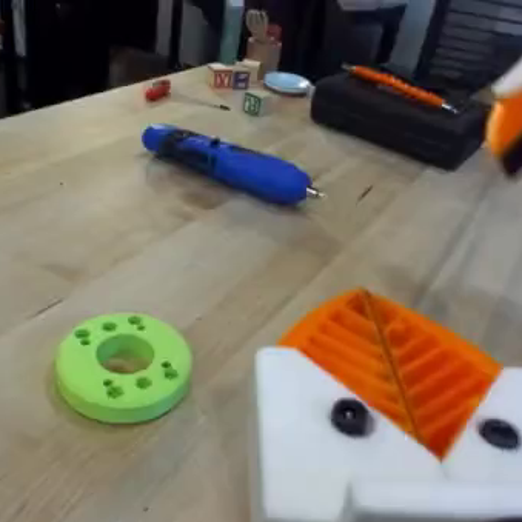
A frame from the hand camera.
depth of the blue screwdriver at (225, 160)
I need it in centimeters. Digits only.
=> 61.5
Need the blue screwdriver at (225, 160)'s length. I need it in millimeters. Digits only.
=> 216
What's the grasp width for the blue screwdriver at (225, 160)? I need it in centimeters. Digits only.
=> 4.6
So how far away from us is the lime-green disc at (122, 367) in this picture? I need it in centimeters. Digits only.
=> 38.4
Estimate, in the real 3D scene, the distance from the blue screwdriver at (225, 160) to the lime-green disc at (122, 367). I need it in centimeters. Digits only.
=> 30.8
